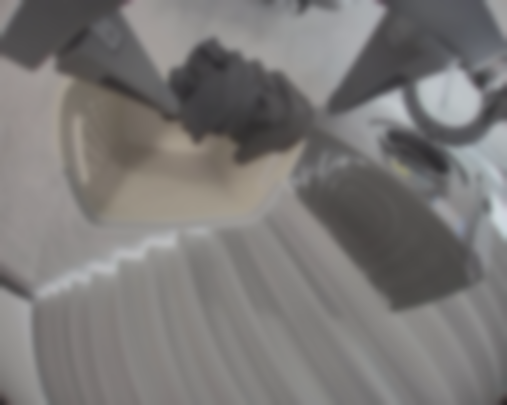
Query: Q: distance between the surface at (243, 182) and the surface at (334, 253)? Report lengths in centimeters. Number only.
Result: 50.3
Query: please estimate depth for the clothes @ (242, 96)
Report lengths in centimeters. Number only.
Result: 18.8
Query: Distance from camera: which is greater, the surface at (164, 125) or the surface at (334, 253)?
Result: surface at (334, 253)
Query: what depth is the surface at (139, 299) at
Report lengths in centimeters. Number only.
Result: 58.7
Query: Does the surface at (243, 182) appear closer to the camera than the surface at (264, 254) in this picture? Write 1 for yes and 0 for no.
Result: 1
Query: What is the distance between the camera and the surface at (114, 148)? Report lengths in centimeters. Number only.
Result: 29.5
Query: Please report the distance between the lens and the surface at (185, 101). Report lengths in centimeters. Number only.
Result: 18.0
